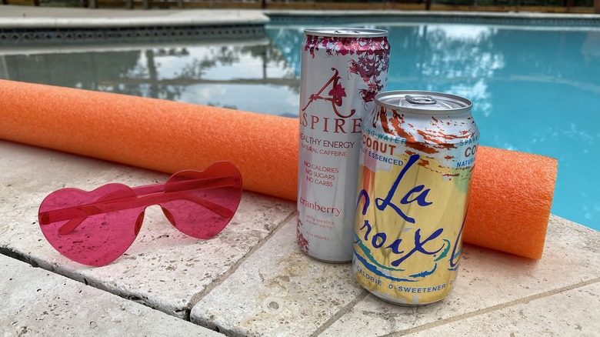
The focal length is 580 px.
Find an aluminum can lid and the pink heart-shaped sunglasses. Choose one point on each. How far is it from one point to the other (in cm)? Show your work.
Aluminum can lid: pixel (423, 101), depth ≈ 32.1 cm
Pink heart-shaped sunglasses: pixel (127, 206), depth ≈ 37.7 cm
Difference across the image ≈ 19.2 cm
Depth difference = 37.7 - 32.1 = 5.6 cm
Distance = √(difference across the image² + depth difference²) = √(19.2² + 5.6²) = 20.0 cm
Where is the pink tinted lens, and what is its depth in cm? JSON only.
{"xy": [91, 228], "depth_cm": 37.2}
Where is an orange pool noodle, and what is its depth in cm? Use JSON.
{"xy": [511, 201], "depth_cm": 36.9}
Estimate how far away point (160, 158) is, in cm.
48.2
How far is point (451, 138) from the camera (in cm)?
29.9
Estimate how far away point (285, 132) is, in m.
0.446
